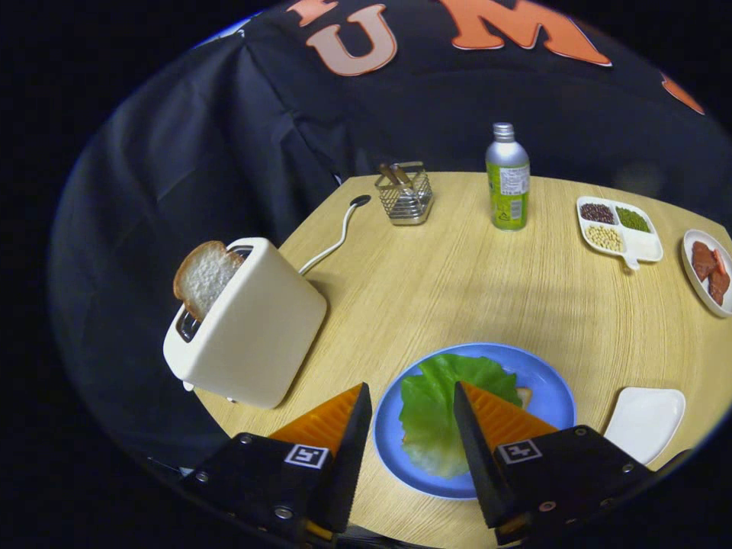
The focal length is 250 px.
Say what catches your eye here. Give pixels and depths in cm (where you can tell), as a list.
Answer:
- wire basket (405,196)
- wooden table (480,281): 32.4 cm
- empty white tray (645,421)
- leafy greens (433,404): 21.0 cm
- blue plate (551,389): 16.9 cm
- green bottle (508,178): 28.1 cm

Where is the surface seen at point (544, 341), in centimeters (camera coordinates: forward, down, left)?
(22.7, 8.9, -20.4)

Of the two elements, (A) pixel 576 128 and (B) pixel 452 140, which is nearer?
(A) pixel 576 128

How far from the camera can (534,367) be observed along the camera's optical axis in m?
0.19

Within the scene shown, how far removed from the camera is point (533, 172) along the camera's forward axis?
1.644 feet

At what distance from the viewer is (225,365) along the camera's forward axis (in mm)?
232

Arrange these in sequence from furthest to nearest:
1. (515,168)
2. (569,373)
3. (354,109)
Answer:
(354,109), (515,168), (569,373)

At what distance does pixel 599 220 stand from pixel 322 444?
49.1 centimetres

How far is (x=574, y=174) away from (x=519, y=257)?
39.9cm

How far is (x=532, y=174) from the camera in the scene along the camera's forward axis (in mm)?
505

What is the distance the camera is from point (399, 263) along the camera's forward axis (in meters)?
0.41

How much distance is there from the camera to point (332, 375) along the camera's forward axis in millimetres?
315

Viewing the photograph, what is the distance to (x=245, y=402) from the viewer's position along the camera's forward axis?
0.26 meters

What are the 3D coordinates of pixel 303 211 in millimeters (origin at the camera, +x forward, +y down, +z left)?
(1024, -306, 277)

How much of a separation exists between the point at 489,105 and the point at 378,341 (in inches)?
25.64

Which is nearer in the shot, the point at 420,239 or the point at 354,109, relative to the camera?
the point at 420,239

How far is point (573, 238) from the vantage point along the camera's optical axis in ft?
0.97

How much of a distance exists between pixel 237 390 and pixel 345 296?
0.24m
